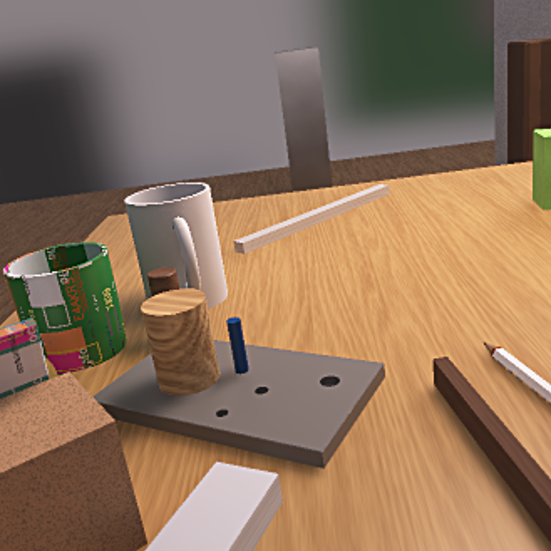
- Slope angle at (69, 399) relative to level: 0°
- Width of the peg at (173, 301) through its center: 3.8 cm
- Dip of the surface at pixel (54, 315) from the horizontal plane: 89°
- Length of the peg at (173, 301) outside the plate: 5.2 cm
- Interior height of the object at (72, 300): 6.6 cm
